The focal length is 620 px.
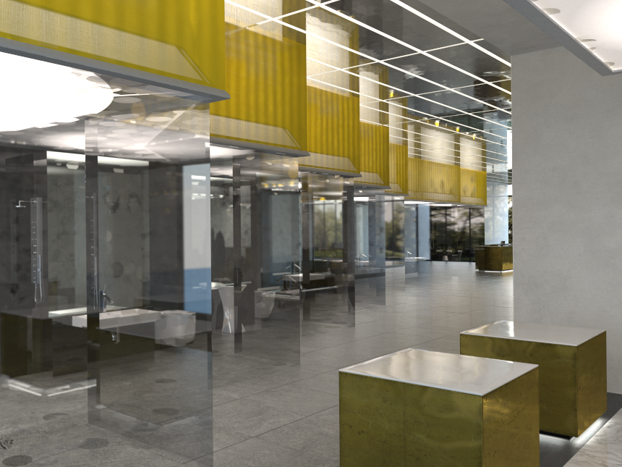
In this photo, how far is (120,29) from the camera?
522 centimetres

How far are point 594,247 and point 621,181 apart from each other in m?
1.05

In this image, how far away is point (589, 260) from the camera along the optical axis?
10.8 m

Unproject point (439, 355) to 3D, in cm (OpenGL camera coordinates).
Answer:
(129, -128, -699)

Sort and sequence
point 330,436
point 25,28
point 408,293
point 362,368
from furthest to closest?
point 408,293 > point 330,436 > point 362,368 > point 25,28

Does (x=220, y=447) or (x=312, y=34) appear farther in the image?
(x=312, y=34)

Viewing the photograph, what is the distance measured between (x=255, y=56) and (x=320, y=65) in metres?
3.03

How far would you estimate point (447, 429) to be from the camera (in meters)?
5.55

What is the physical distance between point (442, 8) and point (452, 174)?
87.4 ft

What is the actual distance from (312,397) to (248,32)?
591 centimetres

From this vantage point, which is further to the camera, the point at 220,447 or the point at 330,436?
the point at 330,436

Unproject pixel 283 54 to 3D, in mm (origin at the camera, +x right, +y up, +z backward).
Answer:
(-500, 3154, -11080)

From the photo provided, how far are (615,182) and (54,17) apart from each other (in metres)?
8.82

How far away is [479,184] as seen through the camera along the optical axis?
39.0 metres

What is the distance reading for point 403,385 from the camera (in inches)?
226

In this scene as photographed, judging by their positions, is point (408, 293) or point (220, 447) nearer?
point (220, 447)

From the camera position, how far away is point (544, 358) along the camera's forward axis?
809cm

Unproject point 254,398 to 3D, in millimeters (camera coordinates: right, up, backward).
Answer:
(-854, -2438, -9183)

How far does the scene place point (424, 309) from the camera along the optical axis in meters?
20.7

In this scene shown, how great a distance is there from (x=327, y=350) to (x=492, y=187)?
1471 inches

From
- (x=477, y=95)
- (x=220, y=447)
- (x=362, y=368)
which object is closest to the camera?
(x=362, y=368)

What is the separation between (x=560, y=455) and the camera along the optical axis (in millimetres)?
7583

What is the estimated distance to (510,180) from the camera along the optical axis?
155ft
